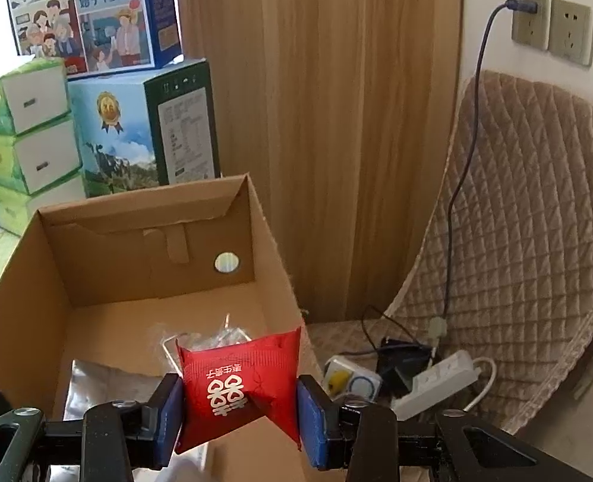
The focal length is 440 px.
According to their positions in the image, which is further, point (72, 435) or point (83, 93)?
point (83, 93)

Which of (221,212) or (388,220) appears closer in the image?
(221,212)

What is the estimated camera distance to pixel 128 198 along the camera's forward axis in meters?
0.393

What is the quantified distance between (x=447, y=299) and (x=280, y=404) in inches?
28.55

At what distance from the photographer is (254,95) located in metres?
0.702

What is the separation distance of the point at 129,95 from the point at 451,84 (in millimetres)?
596

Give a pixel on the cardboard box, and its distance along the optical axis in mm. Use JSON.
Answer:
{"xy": [144, 247], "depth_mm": 423}

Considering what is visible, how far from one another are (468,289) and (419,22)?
1.546 feet

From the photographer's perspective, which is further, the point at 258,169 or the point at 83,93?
the point at 258,169

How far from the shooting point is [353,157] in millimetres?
816

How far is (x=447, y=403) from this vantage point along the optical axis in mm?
659

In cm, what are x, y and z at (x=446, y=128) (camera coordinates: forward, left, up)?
(83.8, -30.3, 22.7)

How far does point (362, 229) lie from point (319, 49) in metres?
0.378

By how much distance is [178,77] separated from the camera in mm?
526

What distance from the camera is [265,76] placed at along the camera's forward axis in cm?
69.1

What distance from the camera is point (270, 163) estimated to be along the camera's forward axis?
77.5 cm

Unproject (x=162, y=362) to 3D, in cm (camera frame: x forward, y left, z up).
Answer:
(38.7, 12.3, -11.2)

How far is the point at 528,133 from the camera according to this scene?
0.573 meters
